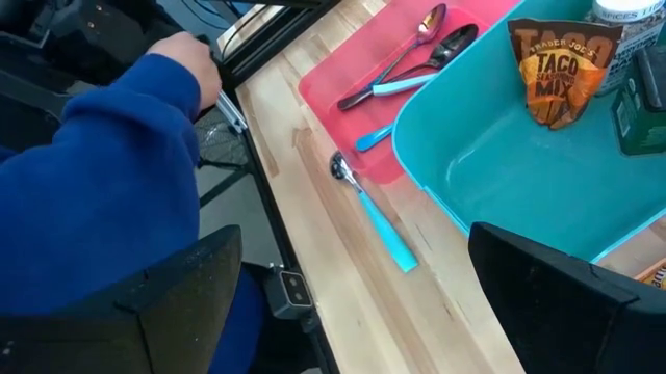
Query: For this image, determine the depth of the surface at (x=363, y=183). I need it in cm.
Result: 43.6 cm
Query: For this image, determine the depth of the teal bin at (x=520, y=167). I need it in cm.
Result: 34.8 cm
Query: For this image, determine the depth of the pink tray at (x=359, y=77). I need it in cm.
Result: 50.5 cm
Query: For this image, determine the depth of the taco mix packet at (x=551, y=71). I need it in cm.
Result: 30.3 cm
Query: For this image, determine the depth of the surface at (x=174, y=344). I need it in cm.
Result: 6.9 cm
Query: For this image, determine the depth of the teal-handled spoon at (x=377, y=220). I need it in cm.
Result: 39.5 cm
